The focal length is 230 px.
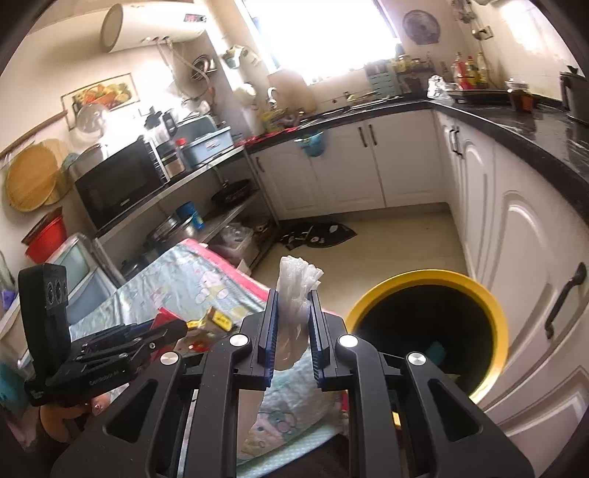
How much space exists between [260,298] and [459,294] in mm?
359

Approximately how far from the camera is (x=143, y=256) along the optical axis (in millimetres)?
1094

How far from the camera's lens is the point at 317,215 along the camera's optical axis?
1658 mm

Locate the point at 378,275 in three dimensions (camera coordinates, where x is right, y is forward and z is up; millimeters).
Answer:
(441, 1097, -174)

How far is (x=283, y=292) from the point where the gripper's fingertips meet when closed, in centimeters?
1.6

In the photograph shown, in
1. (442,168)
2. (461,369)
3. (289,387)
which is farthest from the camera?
(442,168)

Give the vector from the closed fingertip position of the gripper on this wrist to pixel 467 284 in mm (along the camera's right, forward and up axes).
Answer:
(292, 160, -36)

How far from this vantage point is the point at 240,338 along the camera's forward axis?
0.078 meters

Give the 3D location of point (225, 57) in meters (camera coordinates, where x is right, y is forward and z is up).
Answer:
(-0.575, 1.399, 1.587)

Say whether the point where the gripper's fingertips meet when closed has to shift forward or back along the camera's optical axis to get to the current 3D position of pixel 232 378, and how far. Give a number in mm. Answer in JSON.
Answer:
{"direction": "back", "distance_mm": 70}

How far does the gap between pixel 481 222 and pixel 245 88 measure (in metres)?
1.882

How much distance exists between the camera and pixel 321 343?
77 millimetres

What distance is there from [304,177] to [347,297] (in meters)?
0.856

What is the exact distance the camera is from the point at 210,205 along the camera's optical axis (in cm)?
167.5

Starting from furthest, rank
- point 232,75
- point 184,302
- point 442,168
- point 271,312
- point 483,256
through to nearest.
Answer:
point 232,75, point 442,168, point 483,256, point 184,302, point 271,312

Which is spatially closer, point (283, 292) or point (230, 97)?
point (283, 292)

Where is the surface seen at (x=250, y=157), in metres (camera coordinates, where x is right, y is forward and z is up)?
(-0.307, 1.550, 0.615)

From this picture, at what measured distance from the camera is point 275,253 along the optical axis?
1619 millimetres

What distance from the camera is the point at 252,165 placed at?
1580mm

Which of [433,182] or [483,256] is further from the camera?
[433,182]

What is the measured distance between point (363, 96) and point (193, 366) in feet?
5.631

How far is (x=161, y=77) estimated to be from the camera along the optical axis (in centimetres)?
122.2

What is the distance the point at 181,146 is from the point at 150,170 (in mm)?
397

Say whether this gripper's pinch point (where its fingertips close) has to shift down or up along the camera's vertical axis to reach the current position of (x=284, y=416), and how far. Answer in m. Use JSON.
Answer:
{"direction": "down", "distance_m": 0.174}

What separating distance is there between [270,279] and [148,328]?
1.222 meters

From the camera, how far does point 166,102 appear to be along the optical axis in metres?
1.306

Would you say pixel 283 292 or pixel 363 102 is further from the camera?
pixel 363 102
